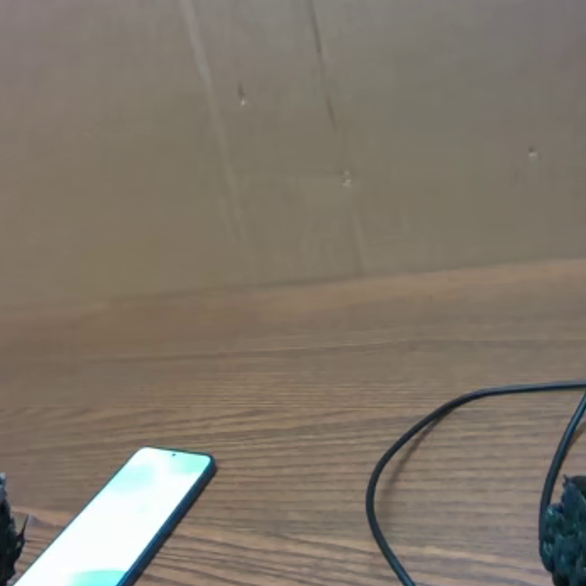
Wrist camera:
How far forward of the tool tip is the phone near (82,574), along the tool axis?
A: 84 mm B: 43 mm C: 162 mm
Answer:
C: 162 mm
Work out how far left or right the phone near (82,574) is from the claw.
A: left 130 mm B: right 130 mm
Answer:
A: left 130 mm
need the TCP aimed at the phone near (82,574), camera frame up or down?
A: up B: down
Answer:
B: down
